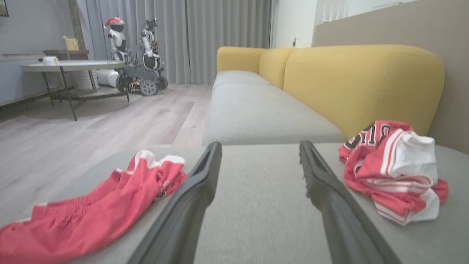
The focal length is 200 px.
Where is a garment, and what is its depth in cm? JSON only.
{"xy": [387, 155], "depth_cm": 34.8}
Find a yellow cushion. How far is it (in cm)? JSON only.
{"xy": [362, 84], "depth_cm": 76.7}
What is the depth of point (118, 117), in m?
1.760
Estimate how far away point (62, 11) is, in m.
2.424
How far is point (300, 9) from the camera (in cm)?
215.1
